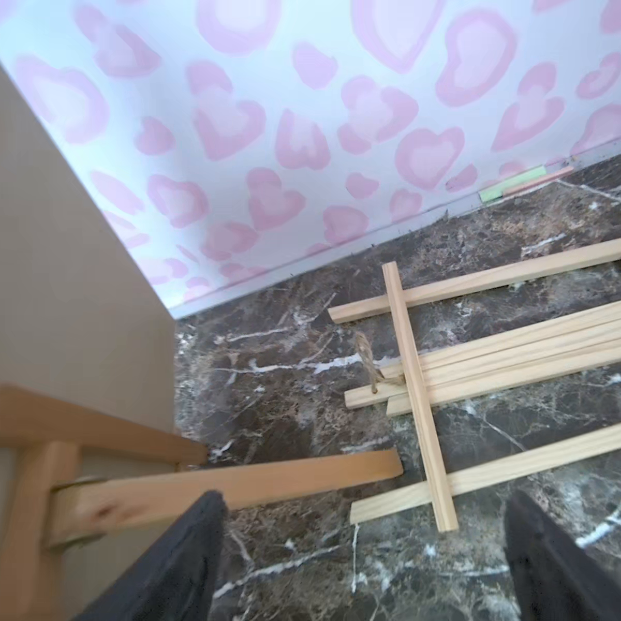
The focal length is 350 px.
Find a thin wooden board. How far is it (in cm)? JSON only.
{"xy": [124, 503], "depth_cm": 15.7}
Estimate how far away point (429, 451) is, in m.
0.271
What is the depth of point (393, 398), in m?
0.319
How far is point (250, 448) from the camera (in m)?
0.360
